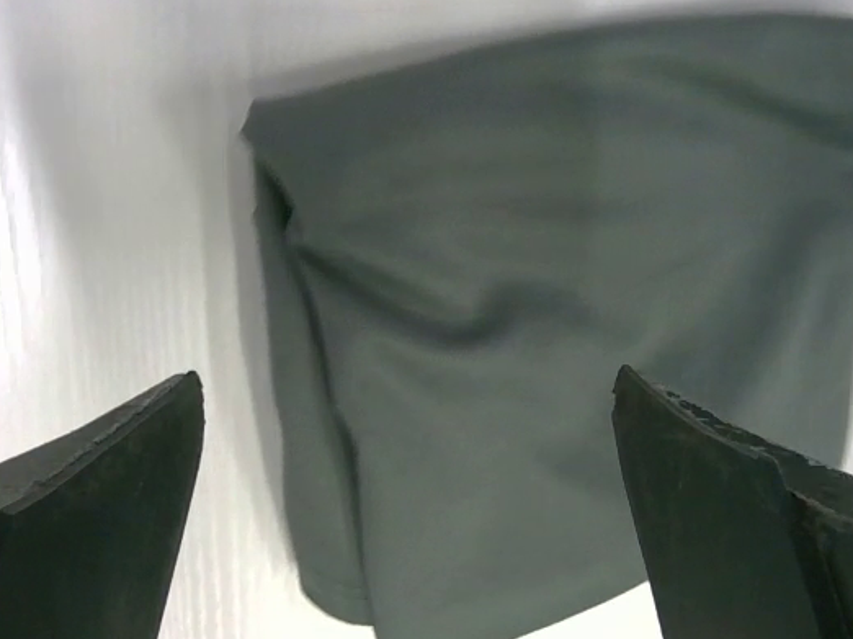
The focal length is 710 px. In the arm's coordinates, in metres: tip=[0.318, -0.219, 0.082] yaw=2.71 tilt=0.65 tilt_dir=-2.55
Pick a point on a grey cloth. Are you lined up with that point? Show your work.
Grey cloth: pixel (562, 206)
Going straight down, the gripper lands at: (335, 307)
Offset right in the picture ≈ 0.077 m
Offset up in the picture ≈ 0.021 m
Picture right, in the arm's axes = (cos(yaw), sin(yaw)) = (cos(2.71), sin(2.71)) = (-0.908, 0.418)
Picture up, in the arm's axes = (-sin(yaw), cos(yaw)) = (-0.418, -0.908)
Move = offset right × picture right + offset up × picture up = 0.077 × (-0.908, 0.418) + 0.021 × (-0.418, -0.908) = (-0.079, 0.013) m
Target = tip + move = (0.318, -0.219) + (-0.079, 0.013) = (0.239, -0.206) m
Length of the move = √((-0.079)² + 0.013²) = 0.080 m
Lined up (within 0.02 m)? 0.080 ≥ 0.02, so no
